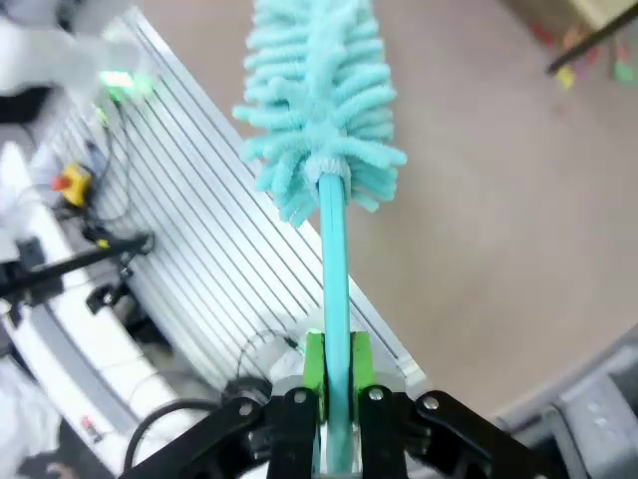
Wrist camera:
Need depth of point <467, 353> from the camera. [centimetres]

around 47.2 cm

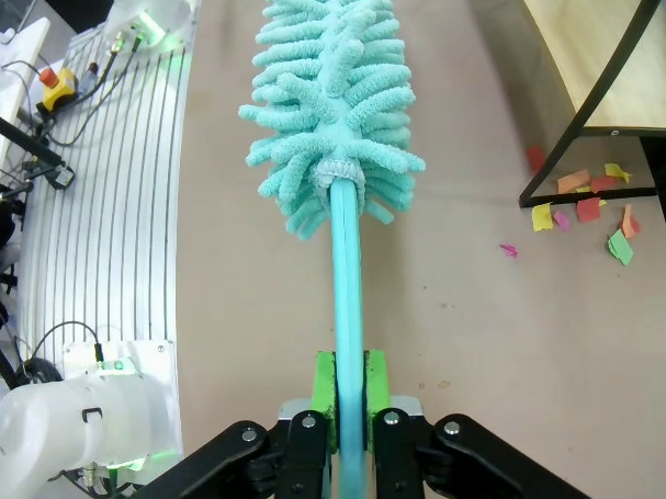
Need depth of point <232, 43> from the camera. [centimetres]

around 54.1 cm

